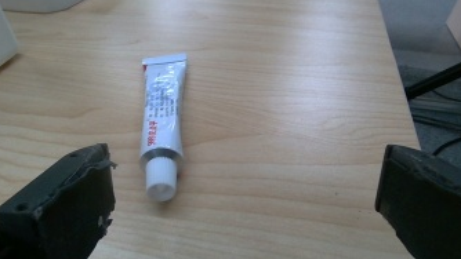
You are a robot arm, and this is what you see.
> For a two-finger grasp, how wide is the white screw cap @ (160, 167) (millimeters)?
The white screw cap @ (160, 167): about 13 mm.
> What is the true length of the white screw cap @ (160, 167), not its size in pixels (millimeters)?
Probably 20 mm.
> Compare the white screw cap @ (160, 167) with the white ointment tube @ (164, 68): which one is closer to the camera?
Closer: the white screw cap
